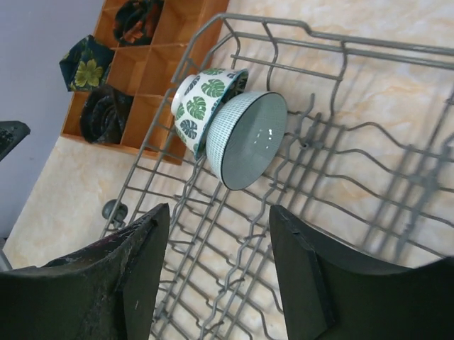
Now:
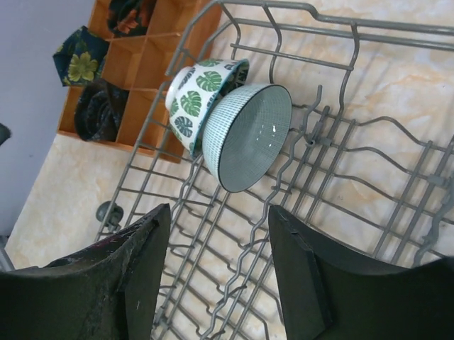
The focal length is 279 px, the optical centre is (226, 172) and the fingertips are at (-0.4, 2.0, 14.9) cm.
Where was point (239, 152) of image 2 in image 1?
[239, 154]
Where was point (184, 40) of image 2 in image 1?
[188, 50]
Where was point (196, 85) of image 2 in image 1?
[201, 91]
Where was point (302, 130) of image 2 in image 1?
[297, 134]
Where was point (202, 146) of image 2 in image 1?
[206, 147]
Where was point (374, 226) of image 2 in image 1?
[361, 221]
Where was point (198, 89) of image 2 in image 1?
[203, 95]
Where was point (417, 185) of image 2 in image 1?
[399, 184]
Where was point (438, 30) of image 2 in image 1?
[416, 48]
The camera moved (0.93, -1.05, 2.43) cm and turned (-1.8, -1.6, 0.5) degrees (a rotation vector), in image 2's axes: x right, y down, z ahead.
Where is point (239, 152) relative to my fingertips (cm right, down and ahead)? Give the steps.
In image 1: (239, 154)
Lens distortion: small
Corrected for the turn = (239, 154) rotated by (1.8, 1.6, -0.5) degrees = (247, 145)
Disparity in x = 247 - 239 = 8 px, too small to triangulate
Depth ≈ 29.3 cm
Right of the camera = (x - centre x) · depth / focal length = (239 - 226) · 29.3 / 279 = 1.4 cm
Down from the camera = (y - centre y) · depth / focal length = (152 - 172) · 29.3 / 279 = -2.1 cm
Offset = (right, down, depth) - fingertips = (1.4, -2.1, 29.3) - (-0.4, 2.0, 14.9) = (1.8, -4.1, 14.4) cm
Between the fingers? no
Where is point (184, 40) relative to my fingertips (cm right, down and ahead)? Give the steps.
In image 1: (188, 50)
Lens distortion: small, but there's too little parallax to triangulate reliably
Depth ≈ 30.9 cm
Right of the camera ≈ -4.8 cm
Down from the camera ≈ -14.8 cm
Offset = (right, down, depth) - fingertips = (-4.8, -14.8, 30.9) - (-0.4, 2.0, 14.9) = (-4.4, -16.8, 16.0) cm
Between the fingers? no
